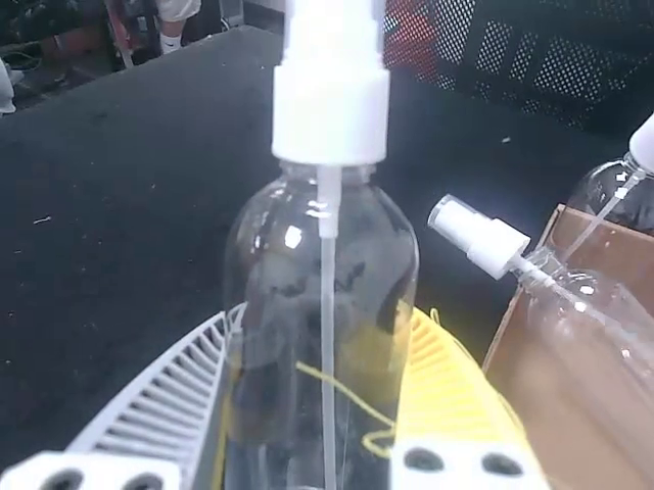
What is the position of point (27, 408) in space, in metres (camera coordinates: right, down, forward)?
(-0.132, 0.077, 0.213)

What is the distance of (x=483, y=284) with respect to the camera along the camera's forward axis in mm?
267

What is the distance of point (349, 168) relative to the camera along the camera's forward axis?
0.09 m

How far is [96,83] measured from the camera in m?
0.45

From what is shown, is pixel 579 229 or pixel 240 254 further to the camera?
pixel 579 229

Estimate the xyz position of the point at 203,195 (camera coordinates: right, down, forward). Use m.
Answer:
(-0.077, -0.031, 0.323)

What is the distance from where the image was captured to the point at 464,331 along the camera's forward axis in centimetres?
24.5

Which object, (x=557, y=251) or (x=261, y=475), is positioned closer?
(x=261, y=475)

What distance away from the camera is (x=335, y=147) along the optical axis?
8.5 centimetres

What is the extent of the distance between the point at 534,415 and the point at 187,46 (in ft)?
1.58

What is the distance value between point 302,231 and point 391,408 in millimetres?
41

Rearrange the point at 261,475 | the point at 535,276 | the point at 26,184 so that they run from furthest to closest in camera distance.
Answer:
the point at 26,184, the point at 535,276, the point at 261,475

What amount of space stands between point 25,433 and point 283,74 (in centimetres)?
20.6

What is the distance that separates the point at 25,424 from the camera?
208 millimetres

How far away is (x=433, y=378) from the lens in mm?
96

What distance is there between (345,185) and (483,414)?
0.05m

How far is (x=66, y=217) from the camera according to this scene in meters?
0.31

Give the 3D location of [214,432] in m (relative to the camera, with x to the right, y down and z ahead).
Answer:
(-0.020, 0.037, 0.090)

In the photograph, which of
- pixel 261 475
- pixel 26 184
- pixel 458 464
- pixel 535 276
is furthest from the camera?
pixel 26 184

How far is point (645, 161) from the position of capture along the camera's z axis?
0.619ft

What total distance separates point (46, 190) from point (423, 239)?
10.30 inches

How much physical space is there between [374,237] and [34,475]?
68 millimetres

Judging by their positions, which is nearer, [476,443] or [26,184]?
[476,443]
